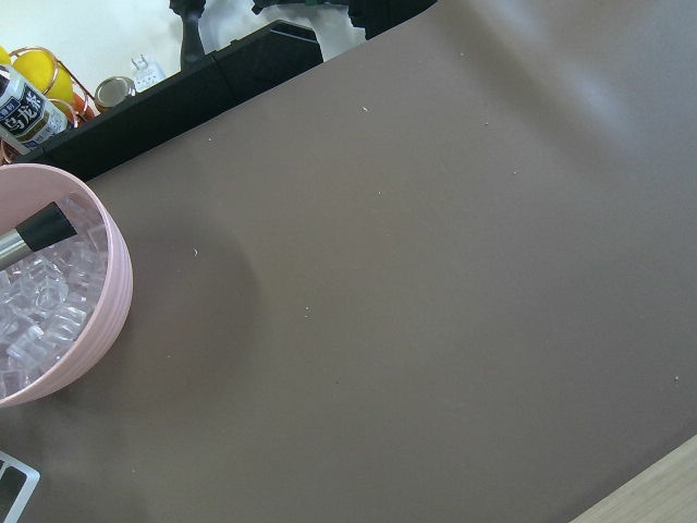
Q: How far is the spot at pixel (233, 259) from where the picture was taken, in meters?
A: The spot at pixel (233, 259) sits 0.473 meters from the camera.
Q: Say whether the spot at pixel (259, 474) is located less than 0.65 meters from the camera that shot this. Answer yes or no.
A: yes
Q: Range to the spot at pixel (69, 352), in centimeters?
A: The camera sees the spot at pixel (69, 352) at a depth of 35.7 centimeters.
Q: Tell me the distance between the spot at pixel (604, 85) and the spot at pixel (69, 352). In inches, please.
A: The Euclidean distance from the spot at pixel (604, 85) to the spot at pixel (69, 352) measures 20.4 inches.
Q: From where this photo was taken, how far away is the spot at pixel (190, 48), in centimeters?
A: The estimated depth of the spot at pixel (190, 48) from the camera is 65.0 centimeters.
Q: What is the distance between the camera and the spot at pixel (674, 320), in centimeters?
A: The camera sees the spot at pixel (674, 320) at a depth of 40.4 centimeters.
